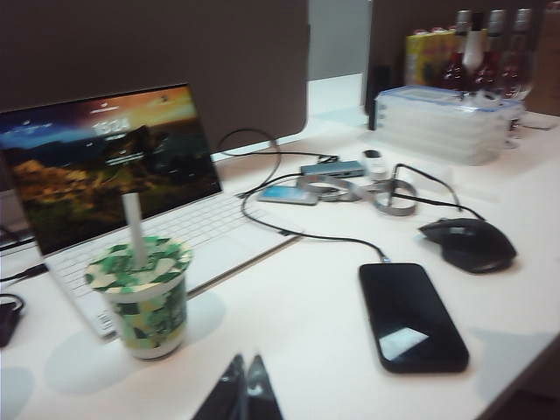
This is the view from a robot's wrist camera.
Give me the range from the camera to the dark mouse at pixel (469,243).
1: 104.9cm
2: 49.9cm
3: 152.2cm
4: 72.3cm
2
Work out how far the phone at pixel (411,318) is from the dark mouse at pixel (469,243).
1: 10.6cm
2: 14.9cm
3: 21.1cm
2
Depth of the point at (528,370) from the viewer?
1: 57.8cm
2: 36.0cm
2
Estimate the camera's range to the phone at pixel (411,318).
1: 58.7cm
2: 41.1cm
2
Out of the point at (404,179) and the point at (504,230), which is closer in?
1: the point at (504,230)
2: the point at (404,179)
1
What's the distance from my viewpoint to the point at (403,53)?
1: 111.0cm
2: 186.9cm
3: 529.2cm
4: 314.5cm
1
